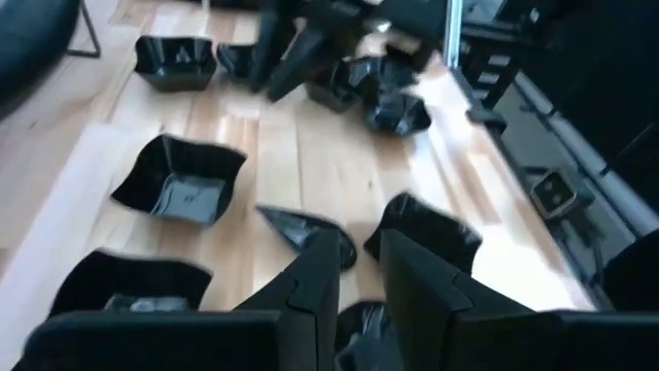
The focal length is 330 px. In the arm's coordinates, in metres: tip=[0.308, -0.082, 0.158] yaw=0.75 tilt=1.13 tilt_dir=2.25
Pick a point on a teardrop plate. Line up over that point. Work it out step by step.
Teardrop plate: at (304, 227)
Spot straight below the gripper: below the image
Offset right in the image ≈ -0.015 m
Offset up in the image ≈ 0.119 m
Image right, in the arm's axes = (cos(yaw), sin(yaw)) = (cos(0.75), sin(0.75)) = (0.732, 0.682)
Image up, in the arm's axes = (-sin(yaw), cos(yaw)) = (-0.682, 0.732)
Move = offset right × image right + offset up × image up = -0.015 × (0.732, 0.682) + 0.119 × (-0.682, 0.732) = (-0.092, 0.077) m
Goal = tip + move = (0.308, -0.082) + (-0.092, 0.077) = (0.216, -0.005) m
Length of the move = √((-0.092)² + 0.077²) = 0.120 m
Lined up to begin with (within 0.02 m)? 0.120 ≥ 0.02, so no
